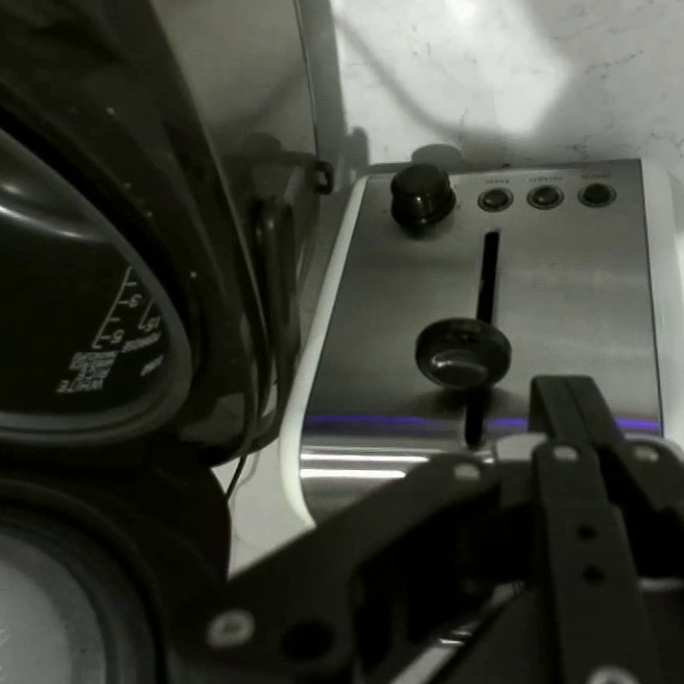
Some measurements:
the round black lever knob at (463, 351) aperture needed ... 3.2 centimeters
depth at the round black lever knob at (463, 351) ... 23.3 centimeters
